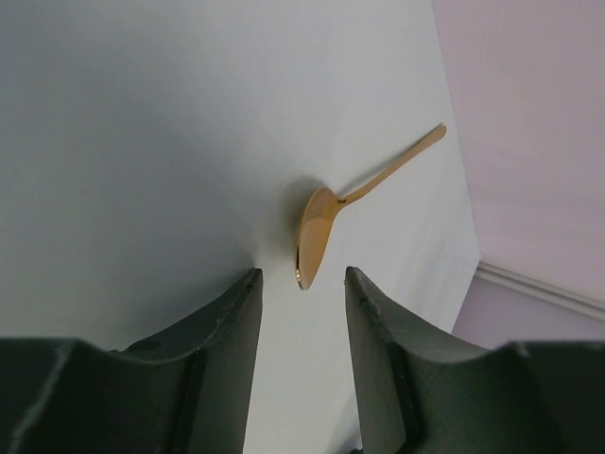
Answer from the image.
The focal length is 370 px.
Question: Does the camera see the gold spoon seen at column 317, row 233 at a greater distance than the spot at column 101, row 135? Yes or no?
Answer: Yes.

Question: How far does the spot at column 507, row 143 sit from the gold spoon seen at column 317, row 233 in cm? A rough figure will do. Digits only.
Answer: 22

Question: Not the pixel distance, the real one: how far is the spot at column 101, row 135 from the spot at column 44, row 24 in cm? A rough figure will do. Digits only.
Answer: 2

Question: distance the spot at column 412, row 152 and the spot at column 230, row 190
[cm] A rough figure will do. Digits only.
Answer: 16

